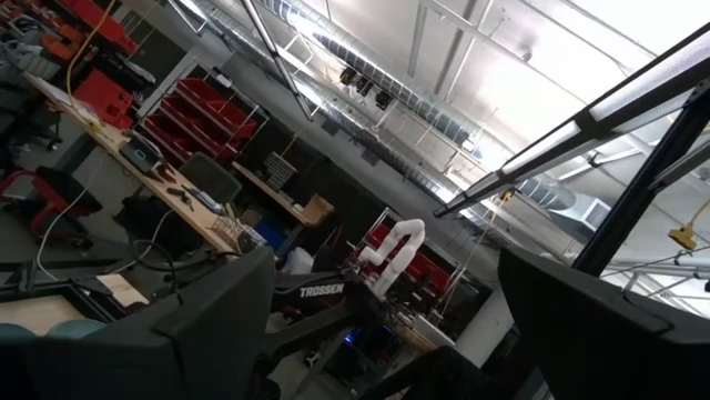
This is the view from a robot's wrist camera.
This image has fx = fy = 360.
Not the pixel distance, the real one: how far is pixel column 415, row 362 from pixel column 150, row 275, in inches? Approximately 86 in.
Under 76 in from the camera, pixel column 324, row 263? Nope.
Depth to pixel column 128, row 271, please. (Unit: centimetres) Approximately 270 cm.
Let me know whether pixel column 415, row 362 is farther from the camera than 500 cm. Nope.
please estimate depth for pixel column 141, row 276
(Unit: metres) Approximately 2.78 m.
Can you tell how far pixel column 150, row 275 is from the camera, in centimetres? Approximately 288 cm.
